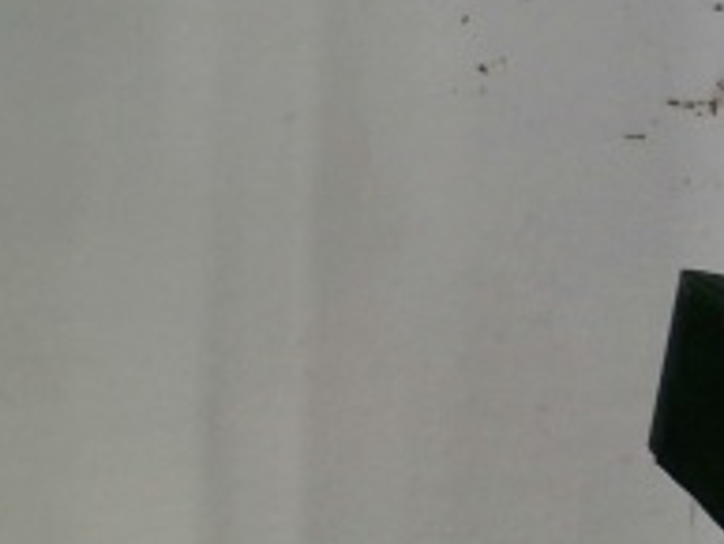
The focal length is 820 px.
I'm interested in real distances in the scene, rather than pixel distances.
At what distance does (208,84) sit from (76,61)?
35mm

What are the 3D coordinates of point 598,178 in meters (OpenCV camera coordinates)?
(0.058, -0.024, 0.220)

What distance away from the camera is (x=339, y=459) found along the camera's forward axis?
0.214 meters

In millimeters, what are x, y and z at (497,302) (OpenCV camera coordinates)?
(33, 7, 218)

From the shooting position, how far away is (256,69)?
20.9cm

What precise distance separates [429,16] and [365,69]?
0.021 metres

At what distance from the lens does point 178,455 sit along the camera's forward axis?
209 mm

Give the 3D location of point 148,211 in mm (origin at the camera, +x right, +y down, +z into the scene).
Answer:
(-56, -16, 207)

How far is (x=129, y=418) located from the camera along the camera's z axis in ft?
0.680

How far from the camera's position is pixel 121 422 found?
0.207m

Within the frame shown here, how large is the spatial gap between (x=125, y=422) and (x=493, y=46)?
0.443 feet

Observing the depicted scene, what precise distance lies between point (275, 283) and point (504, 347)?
0.197 feet

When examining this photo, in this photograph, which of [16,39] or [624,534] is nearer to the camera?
[16,39]

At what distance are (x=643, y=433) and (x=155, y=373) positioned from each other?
0.407 ft

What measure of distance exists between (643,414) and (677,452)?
0.127m

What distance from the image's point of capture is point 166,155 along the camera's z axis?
0.207 metres

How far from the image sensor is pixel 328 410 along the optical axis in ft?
0.699

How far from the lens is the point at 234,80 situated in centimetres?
20.9

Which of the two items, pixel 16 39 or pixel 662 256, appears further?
pixel 662 256

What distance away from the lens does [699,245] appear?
223mm
